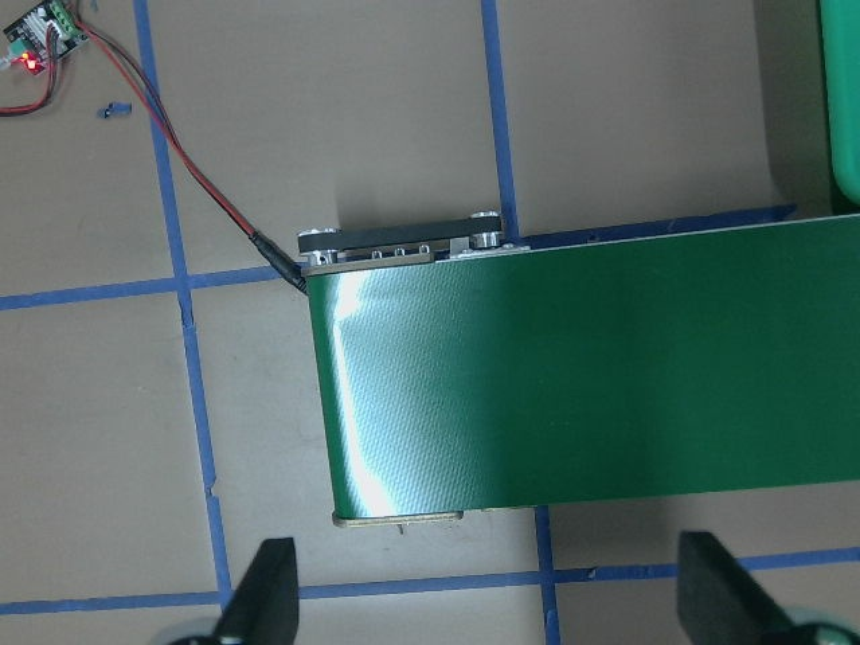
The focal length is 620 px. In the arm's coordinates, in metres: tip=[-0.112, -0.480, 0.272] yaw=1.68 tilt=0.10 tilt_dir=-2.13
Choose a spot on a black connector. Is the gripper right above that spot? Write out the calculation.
Black connector: pixel (285, 265)
Going straight down, the gripper lands at: (485, 403)
Gap right in the image ≈ -0.137 m
Gap up in the image ≈ 0.087 m
Image right, in the arm's axes = (cos(yaw), sin(yaw)) = (cos(1.68), sin(1.68)) = (-0.109, 0.994)
Image up, in the arm's axes = (-sin(yaw), cos(yaw)) = (-0.994, -0.109)
Move = gap right * image right + gap up * image up = -0.137 * (-0.109, 0.994) + 0.087 * (-0.994, -0.109) = (-0.072, -0.146) m
Goal = tip + move = (-0.112, -0.480) + (-0.072, -0.146) = (-0.184, -0.626) m
Length of the move = sqrt((-0.072)^2 + (-0.146)^2) = 0.163 m
Lined up (within 0.02 m)? 0.163 >= 0.02, so no
